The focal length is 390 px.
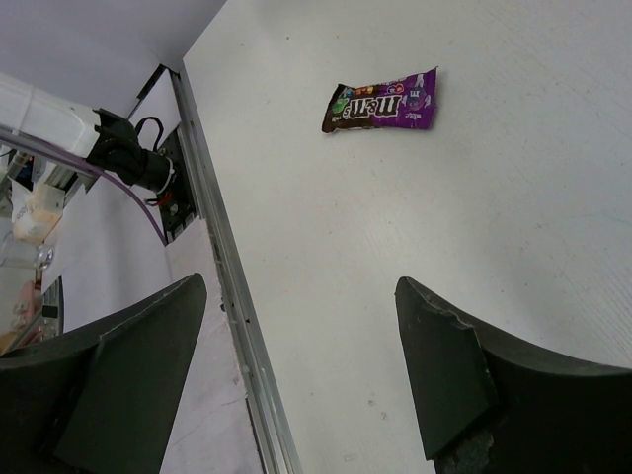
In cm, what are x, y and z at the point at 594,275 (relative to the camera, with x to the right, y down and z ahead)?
(19.5, 2.2, 26.7)

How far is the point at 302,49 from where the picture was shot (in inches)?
21.54

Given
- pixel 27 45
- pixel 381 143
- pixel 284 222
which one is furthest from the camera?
pixel 27 45

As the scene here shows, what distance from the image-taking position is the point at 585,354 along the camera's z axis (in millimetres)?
259

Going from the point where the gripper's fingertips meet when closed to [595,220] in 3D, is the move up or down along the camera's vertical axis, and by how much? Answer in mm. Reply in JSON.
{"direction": "up", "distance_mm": 33}

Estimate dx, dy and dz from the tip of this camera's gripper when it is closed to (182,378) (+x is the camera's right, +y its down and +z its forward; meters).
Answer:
(-0.037, 0.027, -0.026)

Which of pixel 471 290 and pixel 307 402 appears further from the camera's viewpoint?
pixel 307 402

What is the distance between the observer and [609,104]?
289 mm

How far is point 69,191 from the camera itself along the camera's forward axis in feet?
3.336

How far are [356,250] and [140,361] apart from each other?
1.040ft

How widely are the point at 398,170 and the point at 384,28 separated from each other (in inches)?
7.58

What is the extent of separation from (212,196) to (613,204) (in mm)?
493

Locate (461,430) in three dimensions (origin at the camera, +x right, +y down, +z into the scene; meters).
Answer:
(0.032, 0.041, 0.084)

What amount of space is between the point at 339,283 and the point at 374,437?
147 millimetres

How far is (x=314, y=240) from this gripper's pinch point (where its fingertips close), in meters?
0.289

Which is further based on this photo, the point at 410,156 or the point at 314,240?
the point at 314,240

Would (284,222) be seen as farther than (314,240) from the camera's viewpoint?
Yes

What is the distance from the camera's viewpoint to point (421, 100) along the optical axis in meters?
0.382

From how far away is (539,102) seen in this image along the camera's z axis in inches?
12.67

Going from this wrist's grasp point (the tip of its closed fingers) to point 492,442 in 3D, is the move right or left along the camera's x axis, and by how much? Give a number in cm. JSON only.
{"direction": "right", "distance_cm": 3.9}

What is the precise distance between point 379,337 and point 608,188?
8.43 inches

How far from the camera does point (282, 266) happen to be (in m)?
0.459

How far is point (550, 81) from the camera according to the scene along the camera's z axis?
0.320 m

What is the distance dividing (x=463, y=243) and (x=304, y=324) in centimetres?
18.4

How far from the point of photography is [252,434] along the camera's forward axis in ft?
1.369

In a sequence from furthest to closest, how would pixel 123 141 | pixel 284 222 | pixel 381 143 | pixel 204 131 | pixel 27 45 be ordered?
1. pixel 27 45
2. pixel 204 131
3. pixel 123 141
4. pixel 284 222
5. pixel 381 143

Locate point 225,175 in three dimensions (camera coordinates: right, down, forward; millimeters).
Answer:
(-137, -102, 584)
